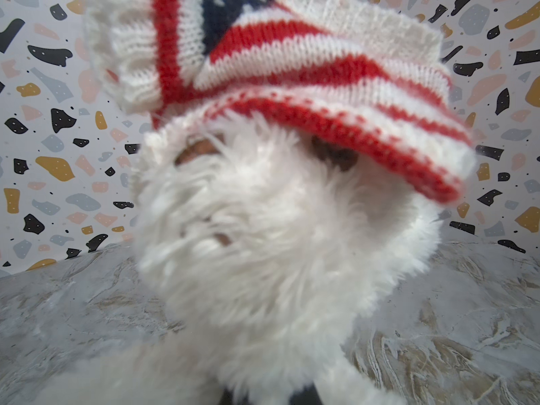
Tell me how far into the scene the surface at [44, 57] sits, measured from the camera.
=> approximately 43.0 centimeters
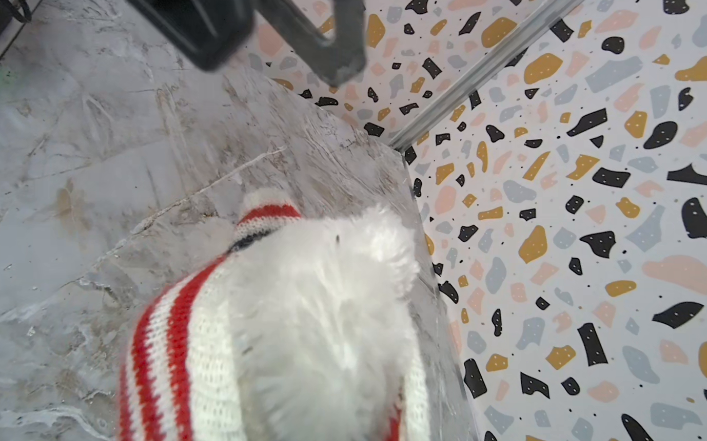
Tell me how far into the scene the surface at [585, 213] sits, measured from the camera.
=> approximately 59.0 centimeters
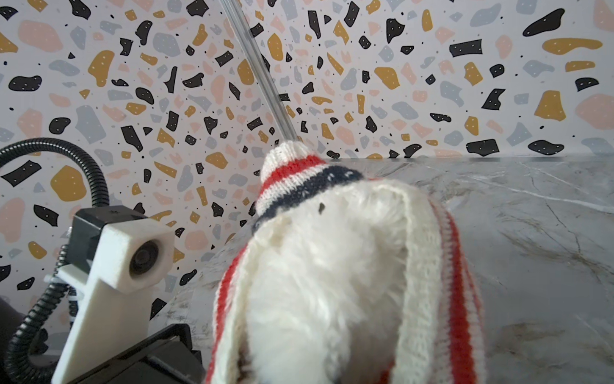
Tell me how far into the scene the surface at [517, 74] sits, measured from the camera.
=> approximately 49.9 centimeters
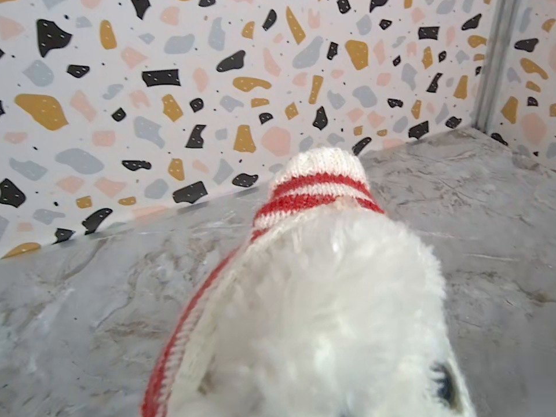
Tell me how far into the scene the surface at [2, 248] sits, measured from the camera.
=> approximately 61.3 centimeters
